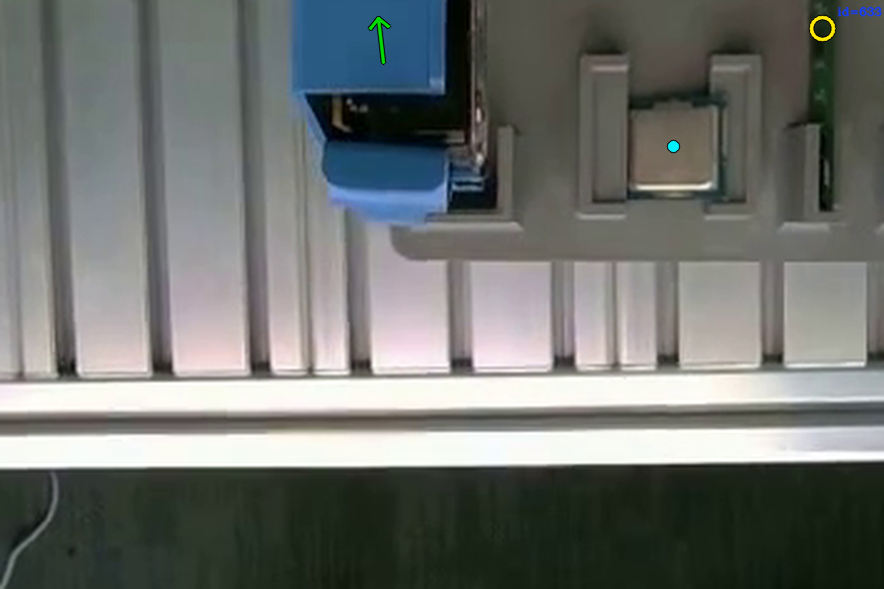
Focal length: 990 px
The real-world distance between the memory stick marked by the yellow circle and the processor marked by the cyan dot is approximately 7 centimeters.
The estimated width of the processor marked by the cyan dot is 3 centimeters.
